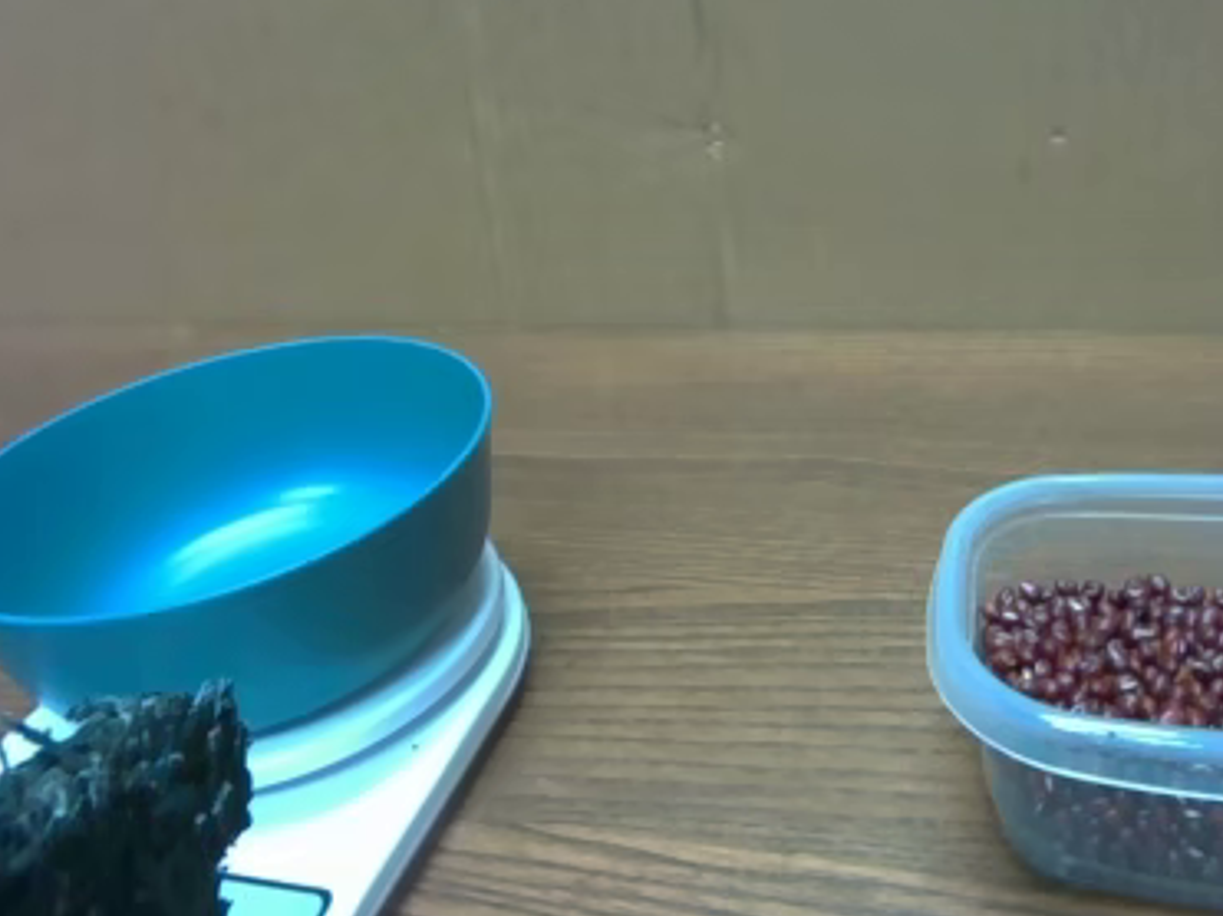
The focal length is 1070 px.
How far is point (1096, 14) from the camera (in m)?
0.540
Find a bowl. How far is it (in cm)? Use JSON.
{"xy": [229, 528], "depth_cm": 39.7}
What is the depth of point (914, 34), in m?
0.563
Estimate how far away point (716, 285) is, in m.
0.645
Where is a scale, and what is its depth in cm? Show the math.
Pixel: (360, 772)
Endpoints: (311, 721), (446, 809)
Span in pixels = √((446 - 311)² + (809 - 721)²) = 161 px
Actual span ≈ 4.7 cm
Depth = focal length × actual span / span in pixels = 1070 × 4.7 / 161 = 31.2 cm
